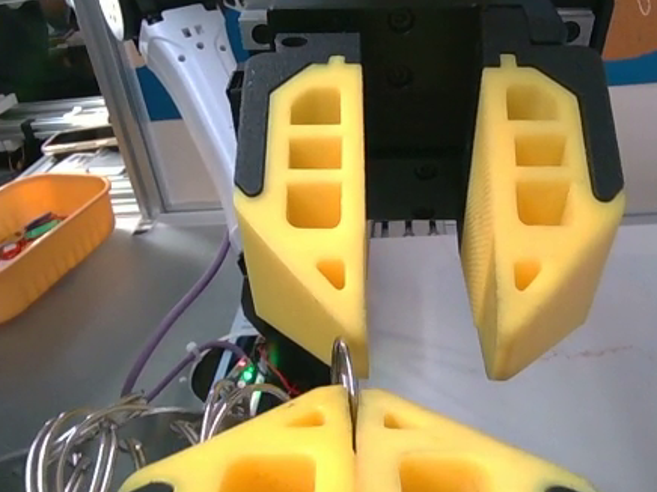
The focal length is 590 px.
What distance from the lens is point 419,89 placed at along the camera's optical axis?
15.3 centimetres

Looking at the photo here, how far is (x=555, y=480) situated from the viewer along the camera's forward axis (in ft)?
0.217

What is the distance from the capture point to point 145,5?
43.9 cm

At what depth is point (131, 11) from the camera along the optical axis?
1.455ft

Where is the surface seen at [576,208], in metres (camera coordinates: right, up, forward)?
(0.046, 0.007, 0.108)

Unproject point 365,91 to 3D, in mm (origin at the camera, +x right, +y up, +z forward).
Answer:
(10, 41, 154)

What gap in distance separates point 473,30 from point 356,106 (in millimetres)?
42

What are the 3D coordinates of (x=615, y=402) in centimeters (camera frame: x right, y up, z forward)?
(22.1, -12.0, 45.3)

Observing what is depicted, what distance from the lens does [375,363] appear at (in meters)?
0.521

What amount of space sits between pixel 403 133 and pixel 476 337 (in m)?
0.402

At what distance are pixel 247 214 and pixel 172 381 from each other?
458mm

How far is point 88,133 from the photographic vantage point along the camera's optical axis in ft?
3.511

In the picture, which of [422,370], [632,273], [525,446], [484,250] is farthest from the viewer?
[632,273]

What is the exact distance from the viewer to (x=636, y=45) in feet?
2.091

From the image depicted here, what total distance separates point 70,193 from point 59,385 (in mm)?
325

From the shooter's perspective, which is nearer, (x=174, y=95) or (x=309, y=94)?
(x=309, y=94)

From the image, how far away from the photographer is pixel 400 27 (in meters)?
0.141

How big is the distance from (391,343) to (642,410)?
208 mm

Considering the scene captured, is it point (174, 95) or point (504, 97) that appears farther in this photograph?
point (174, 95)

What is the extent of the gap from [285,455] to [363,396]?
1.9 centimetres

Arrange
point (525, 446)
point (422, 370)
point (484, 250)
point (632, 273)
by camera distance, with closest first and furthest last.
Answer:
point (484, 250), point (525, 446), point (422, 370), point (632, 273)

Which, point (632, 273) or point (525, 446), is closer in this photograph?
point (525, 446)

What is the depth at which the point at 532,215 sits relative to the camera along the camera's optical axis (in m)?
0.116
